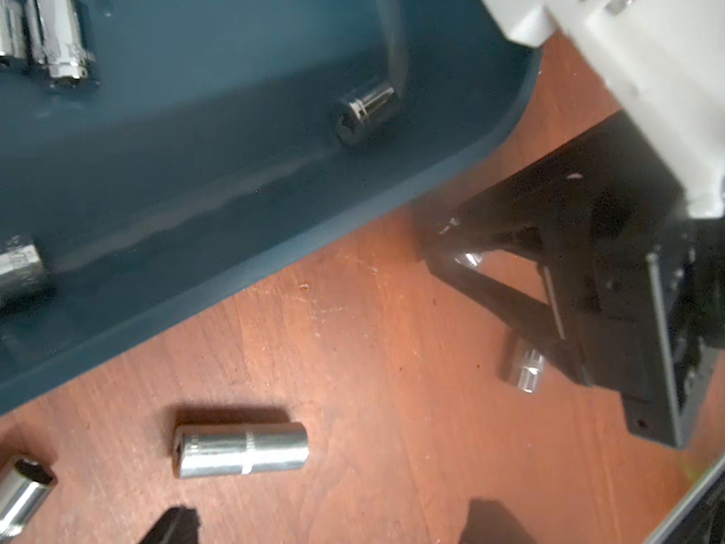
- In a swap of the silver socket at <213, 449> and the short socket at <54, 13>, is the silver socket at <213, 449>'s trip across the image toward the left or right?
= left
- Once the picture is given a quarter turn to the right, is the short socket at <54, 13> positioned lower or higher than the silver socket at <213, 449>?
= higher
